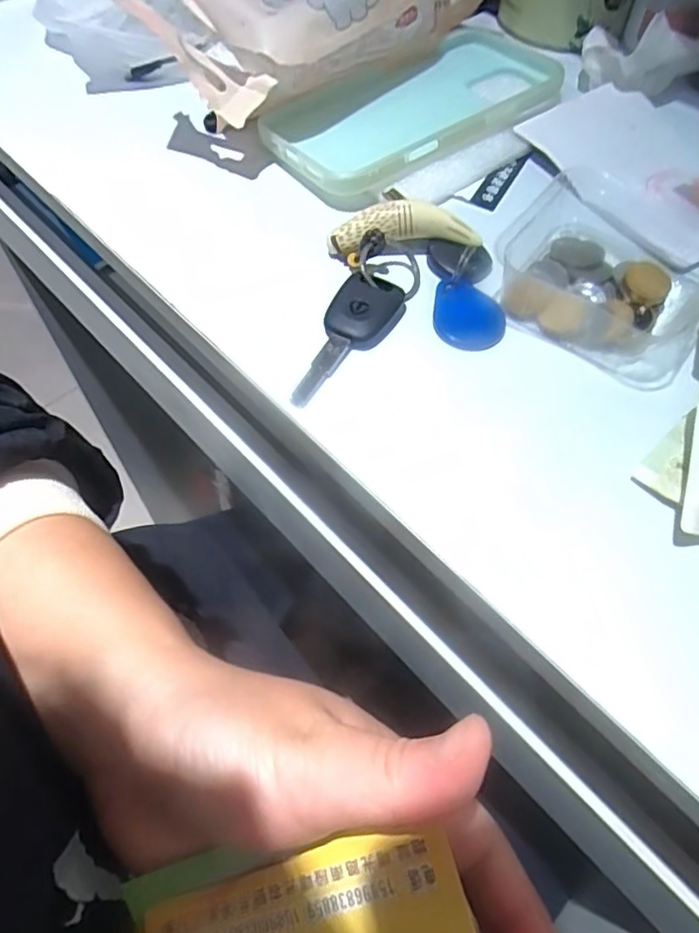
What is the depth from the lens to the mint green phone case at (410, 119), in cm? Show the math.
Opposite edges: (289, 173), (553, 57)
Real size parallel to the image plane ≈ 15.9 cm
Size in the image = sqrt((553 - 289)^2 + (173 - 57)^2) = 288 px
Focal length ≈ 620 px
Distance = focal length * real size / size in the image = 620 * 15.9 / 288 = 34.2 cm
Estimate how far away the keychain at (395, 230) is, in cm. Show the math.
Opposite edges: (328, 252), (479, 236)
Real size parallel to the image plane ≈ 7.0 cm
Size in the image = sqrt((479 - 328)^2 + (252 - 236)^2) = 152 px
Distance = focal length * real size / size in the image = 620 * 7.0 / 152 = 28.6 cm
